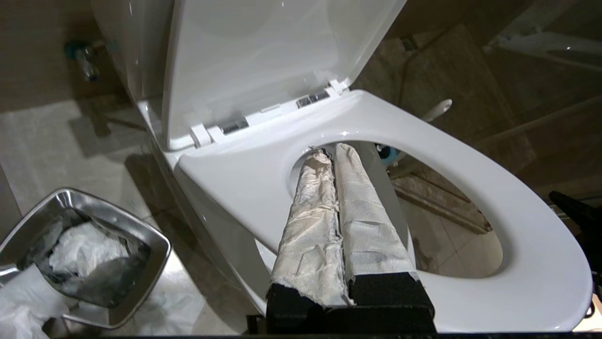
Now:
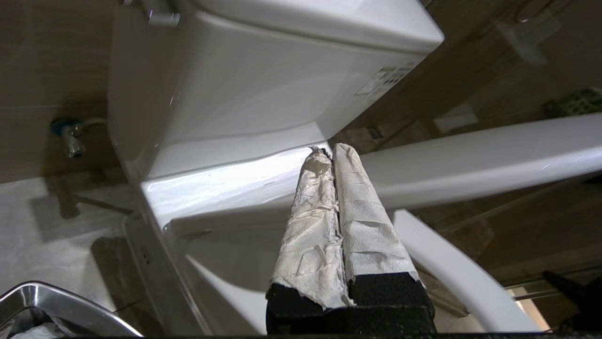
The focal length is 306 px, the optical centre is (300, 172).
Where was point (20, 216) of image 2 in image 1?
[63, 135]
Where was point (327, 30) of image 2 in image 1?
out of view
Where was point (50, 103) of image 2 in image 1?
[56, 26]
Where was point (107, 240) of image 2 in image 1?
[138, 156]
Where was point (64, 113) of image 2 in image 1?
[73, 36]
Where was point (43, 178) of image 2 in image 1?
[75, 100]
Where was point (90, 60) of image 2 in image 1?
out of view
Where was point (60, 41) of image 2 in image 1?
out of view
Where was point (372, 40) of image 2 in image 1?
out of view
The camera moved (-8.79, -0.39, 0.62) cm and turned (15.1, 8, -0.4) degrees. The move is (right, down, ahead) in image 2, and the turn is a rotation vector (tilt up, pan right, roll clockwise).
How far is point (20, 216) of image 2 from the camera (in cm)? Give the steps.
Same point in image 1: (63, 135)
Lens distortion: small
With the camera's turn undone = (63, 135) rotated by (-15.1, -8, 0.4) degrees = (-15, 215)
Shift in x = -15 - 20 = -35 px
Pixels from centre = -15 - 300 = -315 px
Depth = (focal length * move right - pixels from centre * move ahead) / shift = (306 * (-8.79) - (-315) * 0.62) / (-35) = (-2689.74 - (-195.3)) / (-35) = -2494.44 / (-35) = 71.3 cm
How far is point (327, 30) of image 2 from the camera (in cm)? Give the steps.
Same point in image 1: out of view, so can't triangulate
Depth by eye ≈ 32.0 cm
